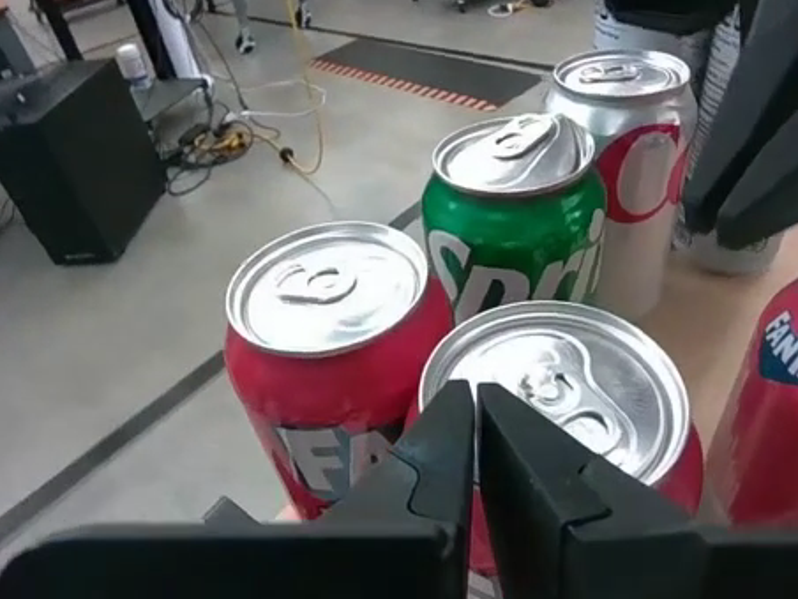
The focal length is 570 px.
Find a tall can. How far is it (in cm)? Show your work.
Pixel: (336, 301)
Edges: (245, 405), (446, 298)
Span in pixels = √((446 - 245)² + (405 - 298)²) = 228 px
Physical span ≈ 5.9 cm
Depth = focal length · physical span / span in pixels = 570 · 5.9 / 228 = 14.8 cm
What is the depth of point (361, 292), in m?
0.148
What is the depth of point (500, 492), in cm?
8.3
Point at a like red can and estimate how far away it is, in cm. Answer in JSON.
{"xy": [571, 359], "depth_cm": 12.0}
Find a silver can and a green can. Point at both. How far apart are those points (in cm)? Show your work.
Silver can: at (618, 90), depth ≈ 22.2 cm
Green can: at (512, 204), depth ≈ 17.7 cm
Offset in the image plane ≈ 7.1 cm
Depth offset = 22.2 - 17.7 = 4.5 cm
Distance = √(offset in the image plane² + depth offset²) = √(7.1² + 4.5²) = 8.4 cm
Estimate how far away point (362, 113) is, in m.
2.832
